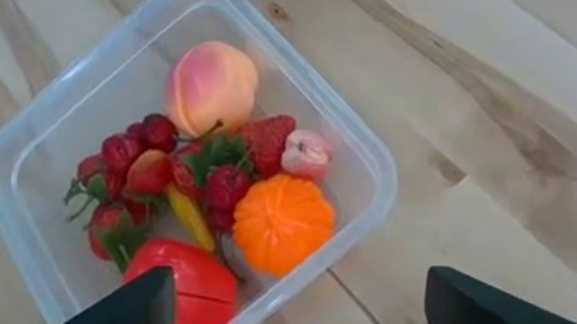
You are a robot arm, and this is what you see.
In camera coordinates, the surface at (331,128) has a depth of 30.4 cm.
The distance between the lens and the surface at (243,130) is 28.4 cm.
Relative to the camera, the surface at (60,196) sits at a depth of 31.3 cm.
